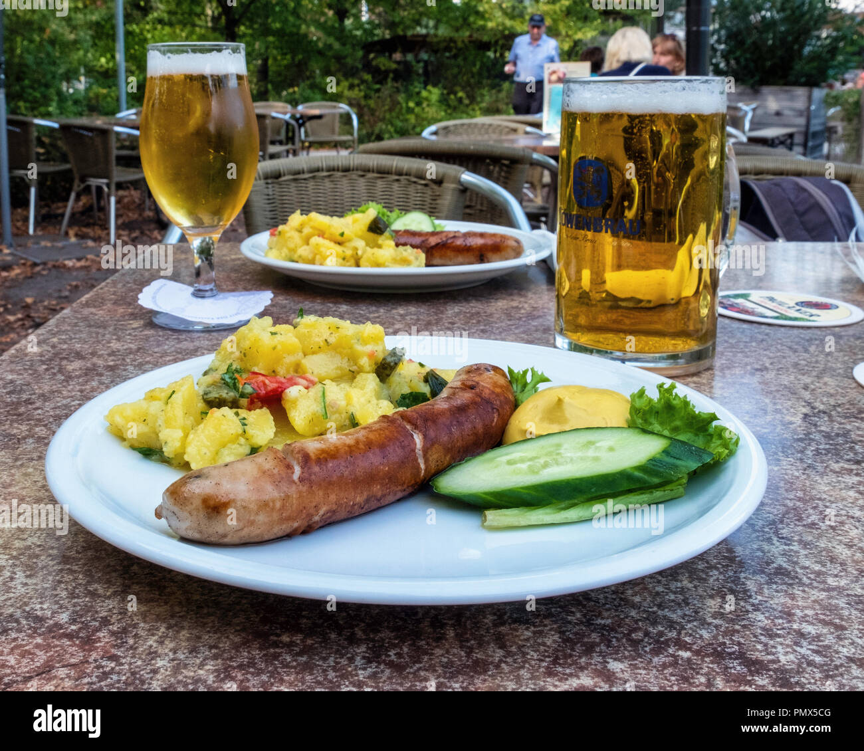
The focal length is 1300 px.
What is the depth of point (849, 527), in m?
0.573
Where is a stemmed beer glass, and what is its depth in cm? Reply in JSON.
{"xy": [199, 149], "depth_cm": 85.2}
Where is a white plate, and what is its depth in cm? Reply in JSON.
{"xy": [403, 528], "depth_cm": 53.3}
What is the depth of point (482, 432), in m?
0.576
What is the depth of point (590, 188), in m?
0.734
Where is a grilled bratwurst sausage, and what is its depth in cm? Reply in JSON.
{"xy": [342, 468], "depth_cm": 51.7}
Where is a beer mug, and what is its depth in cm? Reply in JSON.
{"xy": [643, 219], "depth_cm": 72.4}
